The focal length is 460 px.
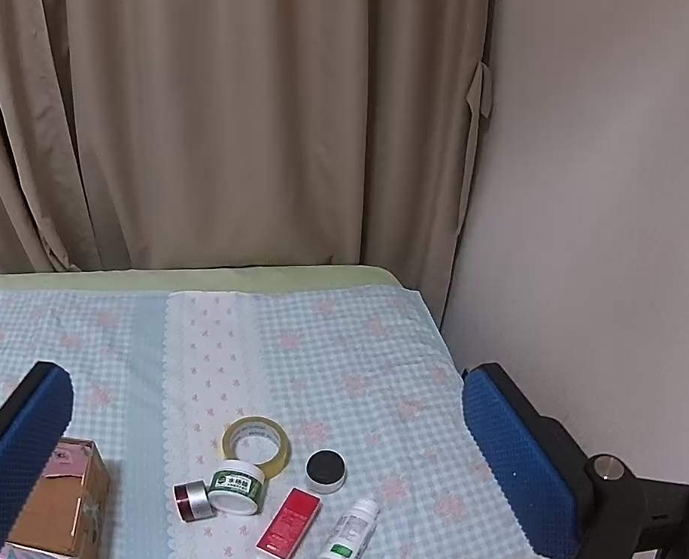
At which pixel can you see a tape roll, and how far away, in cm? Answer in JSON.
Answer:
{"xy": [256, 445], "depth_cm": 61.2}

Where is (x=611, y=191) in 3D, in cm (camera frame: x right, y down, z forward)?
(40.2, -11.6, 59.1)

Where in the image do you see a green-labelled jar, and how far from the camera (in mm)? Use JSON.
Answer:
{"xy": [238, 487], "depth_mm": 503}

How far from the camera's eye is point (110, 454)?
1.820ft

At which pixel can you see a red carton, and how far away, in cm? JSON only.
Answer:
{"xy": [289, 526], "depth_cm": 48.7}

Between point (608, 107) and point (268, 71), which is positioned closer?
point (608, 107)

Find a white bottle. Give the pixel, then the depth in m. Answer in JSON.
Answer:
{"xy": [350, 536], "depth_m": 0.480}

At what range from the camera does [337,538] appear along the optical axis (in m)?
0.477

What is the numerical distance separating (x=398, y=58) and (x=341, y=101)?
150mm

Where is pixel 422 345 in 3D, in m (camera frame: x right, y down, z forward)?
(0.140, 0.118, 0.809)

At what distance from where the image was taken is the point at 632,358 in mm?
554

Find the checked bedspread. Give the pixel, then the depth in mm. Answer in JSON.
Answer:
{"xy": [114, 340], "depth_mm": 725}

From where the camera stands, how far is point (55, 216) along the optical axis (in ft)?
2.815

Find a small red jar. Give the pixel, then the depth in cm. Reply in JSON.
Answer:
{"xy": [192, 503], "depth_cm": 49.3}

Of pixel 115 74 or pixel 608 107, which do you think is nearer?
pixel 608 107

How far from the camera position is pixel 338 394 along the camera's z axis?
2.314ft

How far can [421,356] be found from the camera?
78.8 cm

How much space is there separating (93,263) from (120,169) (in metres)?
0.277

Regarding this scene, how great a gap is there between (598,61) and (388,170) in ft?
1.703

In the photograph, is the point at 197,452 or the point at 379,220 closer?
the point at 197,452

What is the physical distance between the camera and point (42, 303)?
2.509 ft

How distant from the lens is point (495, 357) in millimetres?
900

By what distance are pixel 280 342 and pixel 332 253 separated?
329 mm
